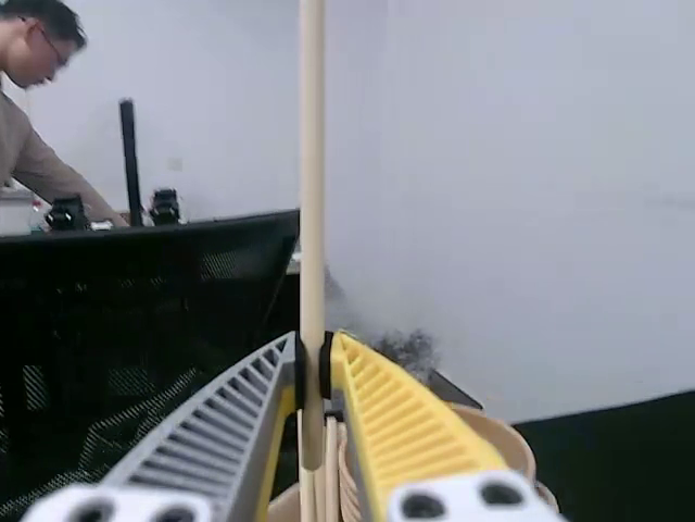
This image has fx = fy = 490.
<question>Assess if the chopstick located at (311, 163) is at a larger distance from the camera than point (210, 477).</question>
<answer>yes</answer>
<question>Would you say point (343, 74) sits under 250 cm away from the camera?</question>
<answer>yes</answer>
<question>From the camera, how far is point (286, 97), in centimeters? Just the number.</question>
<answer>156.3</answer>
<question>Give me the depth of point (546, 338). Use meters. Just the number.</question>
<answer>0.920</answer>
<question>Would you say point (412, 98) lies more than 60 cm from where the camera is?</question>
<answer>yes</answer>
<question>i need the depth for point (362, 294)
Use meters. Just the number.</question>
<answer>1.586</answer>
